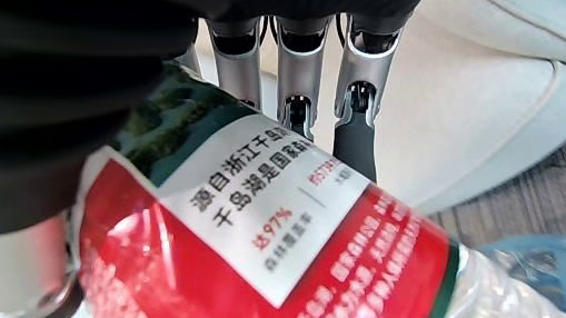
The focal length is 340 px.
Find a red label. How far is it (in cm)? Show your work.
Location: (179, 317)
Edges: (81, 267), (433, 301)
Span in pixels = √((433 − 81)² + (301 − 267)²) = 354 px
Real span ≈ 7.3 cm
Distance from the camera = focal length × real span / span in pixels = 340 × 7.3 / 354 = 7.0 cm
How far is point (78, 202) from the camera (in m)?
0.07
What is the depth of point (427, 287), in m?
0.07
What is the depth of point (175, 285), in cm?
6.5
